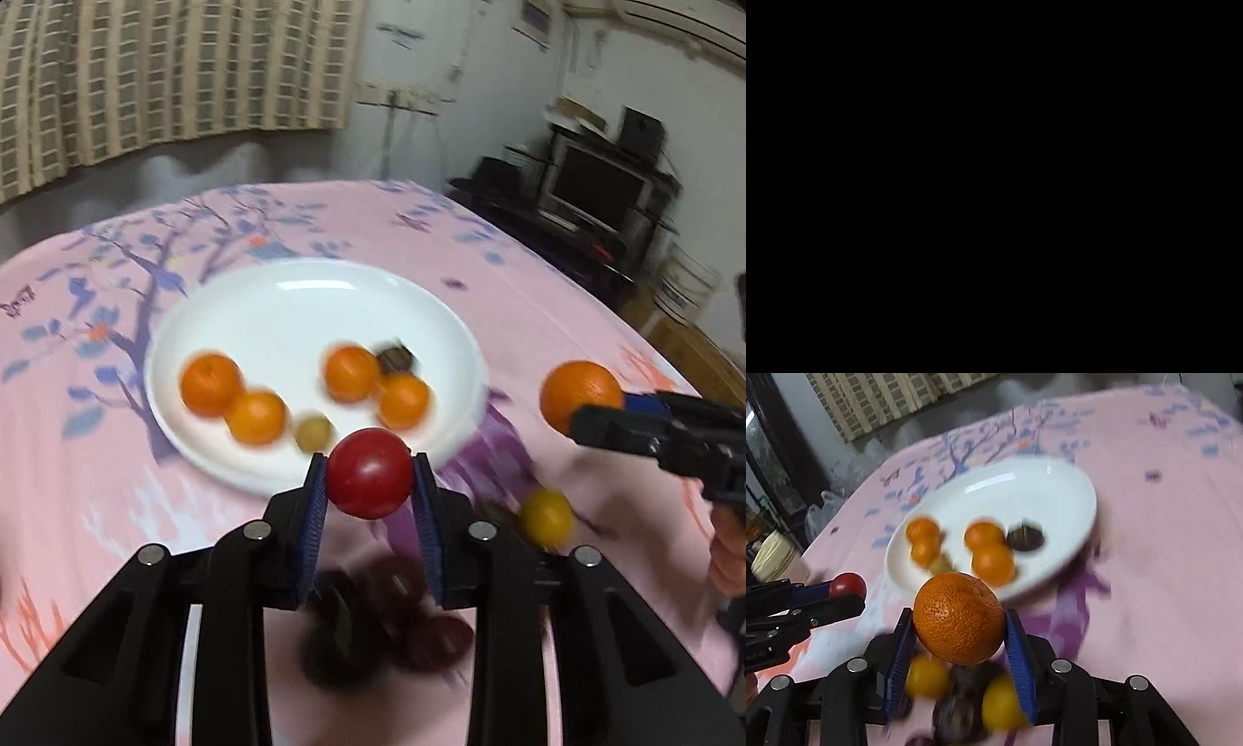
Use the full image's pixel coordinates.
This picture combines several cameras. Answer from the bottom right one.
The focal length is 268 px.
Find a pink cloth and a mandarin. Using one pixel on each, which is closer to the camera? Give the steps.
Pink cloth: at (1175, 556), depth ≈ 17.7 cm
Mandarin: at (959, 626), depth ≈ 10.1 cm
Comparison: 10.1 < 17.7
Closer to the camera: mandarin
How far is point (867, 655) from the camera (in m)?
0.085
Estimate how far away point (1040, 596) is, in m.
0.224
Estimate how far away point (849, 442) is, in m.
1.382
